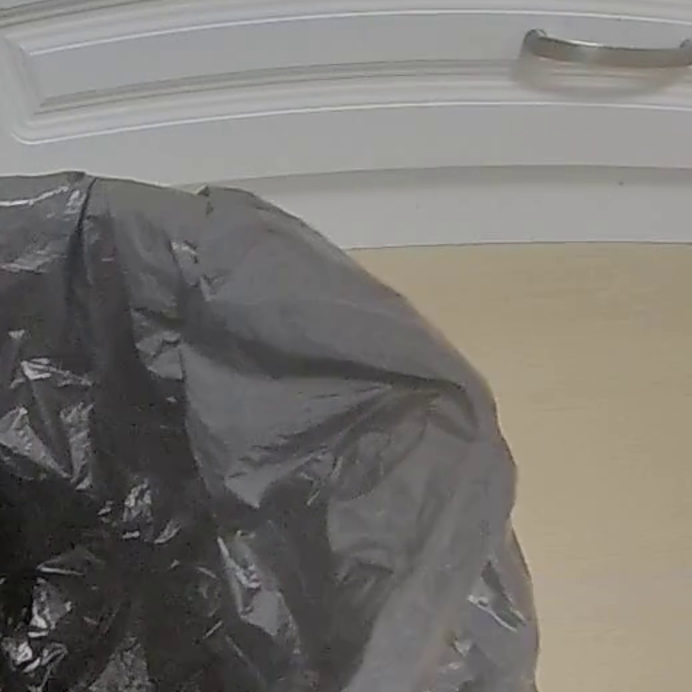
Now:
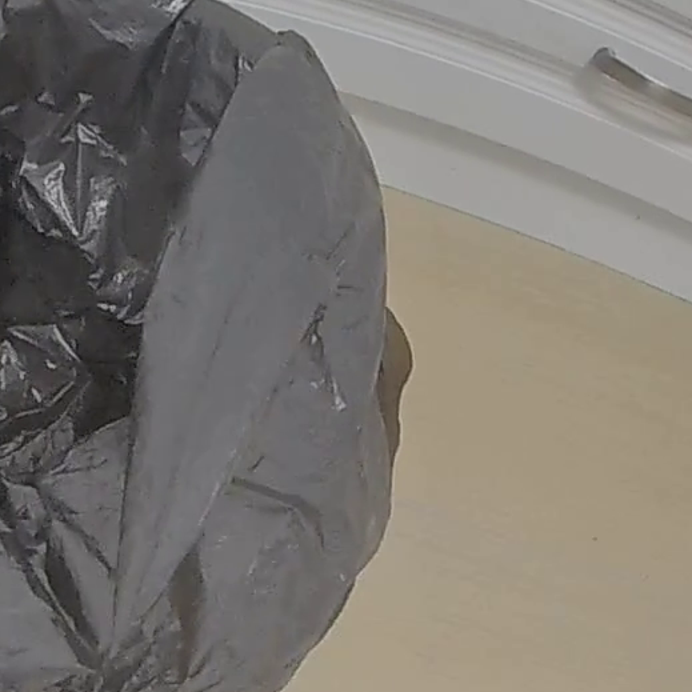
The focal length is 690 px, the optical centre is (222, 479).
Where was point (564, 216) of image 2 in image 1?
[545, 210]
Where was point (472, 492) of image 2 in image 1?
[567, 544]
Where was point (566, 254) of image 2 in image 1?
[559, 245]
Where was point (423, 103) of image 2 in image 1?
[363, 156]
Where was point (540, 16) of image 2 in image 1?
[452, 23]
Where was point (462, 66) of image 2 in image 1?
[389, 104]
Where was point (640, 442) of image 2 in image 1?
out of view
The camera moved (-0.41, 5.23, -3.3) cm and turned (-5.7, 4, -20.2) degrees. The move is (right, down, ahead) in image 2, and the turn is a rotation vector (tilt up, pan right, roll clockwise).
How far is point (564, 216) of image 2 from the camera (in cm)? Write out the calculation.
Same point in image 1: (545, 210)
Lens distortion: too large to triangulate
Estimated depth ≈ 47.5 cm
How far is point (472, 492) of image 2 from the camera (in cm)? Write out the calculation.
Same point in image 1: (567, 544)
Lens distortion: too large to triangulate
Estimated depth ≈ 41.4 cm
